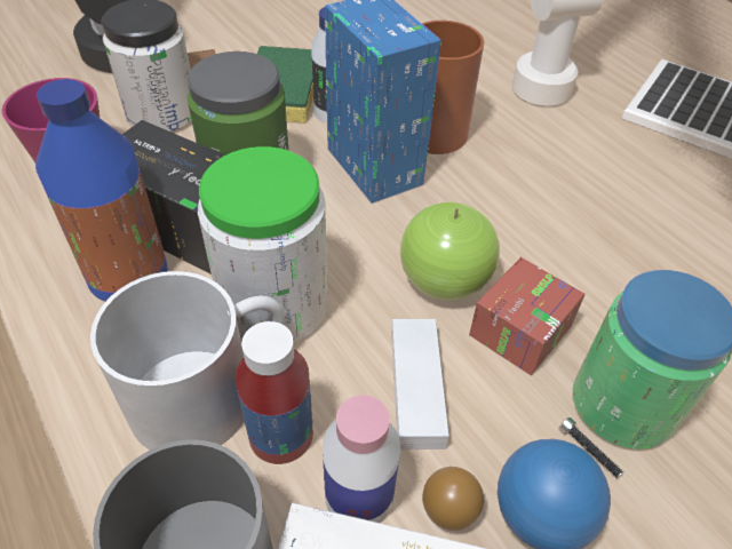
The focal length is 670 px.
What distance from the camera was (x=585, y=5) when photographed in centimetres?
67.5

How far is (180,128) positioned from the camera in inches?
28.04

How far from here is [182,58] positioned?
2.177ft

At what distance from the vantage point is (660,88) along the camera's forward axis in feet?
2.485

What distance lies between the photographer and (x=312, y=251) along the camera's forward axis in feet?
1.535

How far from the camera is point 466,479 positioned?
16.57 inches

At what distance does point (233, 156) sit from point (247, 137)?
0.096m

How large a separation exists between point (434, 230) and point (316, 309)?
4.36 inches

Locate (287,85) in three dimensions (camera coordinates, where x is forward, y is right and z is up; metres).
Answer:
(0.725, -0.086, 0.206)

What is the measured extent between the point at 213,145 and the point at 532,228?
30.1cm

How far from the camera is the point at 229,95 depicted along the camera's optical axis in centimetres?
54.0

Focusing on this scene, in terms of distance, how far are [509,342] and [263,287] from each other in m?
0.192

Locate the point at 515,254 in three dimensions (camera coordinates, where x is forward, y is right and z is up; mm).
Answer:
(604, 135, 18)

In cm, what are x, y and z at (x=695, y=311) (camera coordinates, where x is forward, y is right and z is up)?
(41.5, 20.6, -2.3)

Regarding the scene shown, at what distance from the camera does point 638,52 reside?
84.1 centimetres

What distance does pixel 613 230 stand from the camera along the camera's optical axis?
62.8cm

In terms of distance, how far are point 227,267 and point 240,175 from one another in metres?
0.064

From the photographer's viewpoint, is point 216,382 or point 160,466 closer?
point 160,466

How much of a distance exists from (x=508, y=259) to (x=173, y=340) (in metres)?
0.298
